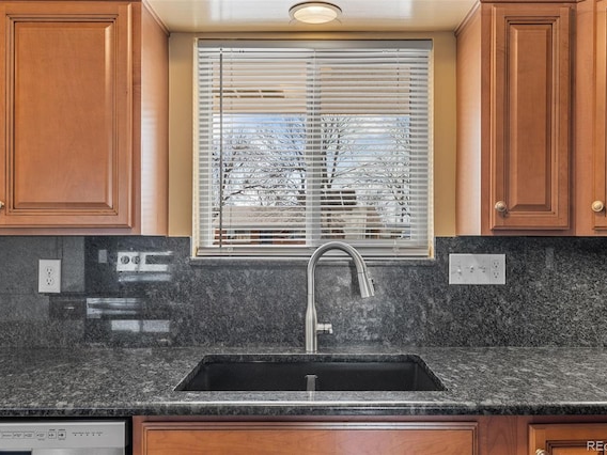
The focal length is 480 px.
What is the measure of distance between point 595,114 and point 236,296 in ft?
4.43

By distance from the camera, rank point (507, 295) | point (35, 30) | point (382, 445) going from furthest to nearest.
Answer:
point (507, 295)
point (35, 30)
point (382, 445)

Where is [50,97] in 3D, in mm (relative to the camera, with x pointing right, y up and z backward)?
(-777, 399, -1494)

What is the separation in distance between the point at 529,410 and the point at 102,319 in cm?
145

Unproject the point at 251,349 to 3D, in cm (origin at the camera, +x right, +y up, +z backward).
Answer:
(-19, -45, -176)

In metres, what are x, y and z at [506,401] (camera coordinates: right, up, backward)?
(0.50, -0.42, -1.16)

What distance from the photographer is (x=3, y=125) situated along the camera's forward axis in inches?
58.9

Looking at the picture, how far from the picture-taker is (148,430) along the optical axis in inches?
47.0

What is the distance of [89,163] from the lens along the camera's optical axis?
1496 mm

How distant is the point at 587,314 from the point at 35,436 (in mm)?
1805

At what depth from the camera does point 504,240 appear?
5.82 ft

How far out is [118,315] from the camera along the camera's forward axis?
1.80 meters

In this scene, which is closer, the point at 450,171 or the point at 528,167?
the point at 528,167

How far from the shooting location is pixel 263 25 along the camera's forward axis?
177 centimetres

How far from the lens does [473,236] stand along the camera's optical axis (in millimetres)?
1770

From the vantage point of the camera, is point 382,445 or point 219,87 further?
point 219,87

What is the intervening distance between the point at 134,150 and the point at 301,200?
64 cm

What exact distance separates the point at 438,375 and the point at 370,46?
3.98ft

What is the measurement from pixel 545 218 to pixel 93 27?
1.54 metres

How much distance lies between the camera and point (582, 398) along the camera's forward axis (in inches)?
45.6

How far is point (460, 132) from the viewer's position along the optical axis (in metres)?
1.77

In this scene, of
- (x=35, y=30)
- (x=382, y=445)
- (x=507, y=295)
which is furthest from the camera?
(x=507, y=295)

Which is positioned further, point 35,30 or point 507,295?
point 507,295
